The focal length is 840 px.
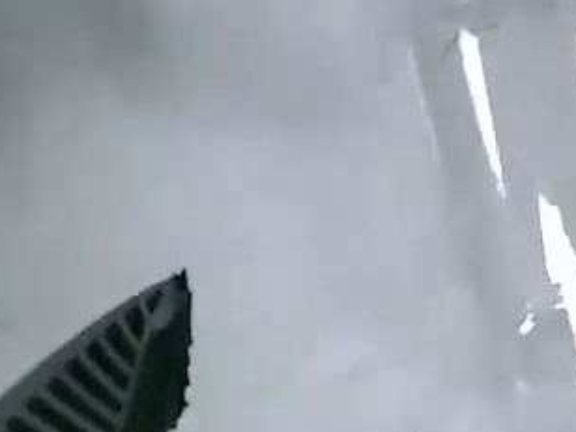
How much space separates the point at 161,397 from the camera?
11.2 cm

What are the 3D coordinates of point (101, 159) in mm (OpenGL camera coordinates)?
(-32, 10, -142)

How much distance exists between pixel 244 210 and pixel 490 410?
0.07 metres

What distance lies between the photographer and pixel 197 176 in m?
0.14

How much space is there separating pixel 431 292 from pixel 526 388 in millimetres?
32

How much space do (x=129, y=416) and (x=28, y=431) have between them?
1.2 centimetres

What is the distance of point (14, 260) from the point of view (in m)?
0.15

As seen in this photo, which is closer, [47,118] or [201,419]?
[47,118]

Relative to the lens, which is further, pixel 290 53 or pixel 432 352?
pixel 432 352

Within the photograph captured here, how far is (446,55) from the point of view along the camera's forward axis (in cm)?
13.5

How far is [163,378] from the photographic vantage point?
112mm

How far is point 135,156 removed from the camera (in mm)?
142

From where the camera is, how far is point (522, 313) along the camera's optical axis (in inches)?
6.39

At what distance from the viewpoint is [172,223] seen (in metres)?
0.15

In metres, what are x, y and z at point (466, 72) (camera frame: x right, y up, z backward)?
(0.029, 0.023, -0.136)

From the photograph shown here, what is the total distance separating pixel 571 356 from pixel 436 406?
2.8 centimetres

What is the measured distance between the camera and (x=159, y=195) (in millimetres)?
146

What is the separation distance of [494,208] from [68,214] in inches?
2.96

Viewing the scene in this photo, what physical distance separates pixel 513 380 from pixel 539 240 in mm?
33

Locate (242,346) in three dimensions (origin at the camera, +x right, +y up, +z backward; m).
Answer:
(-0.009, -0.025, -0.165)
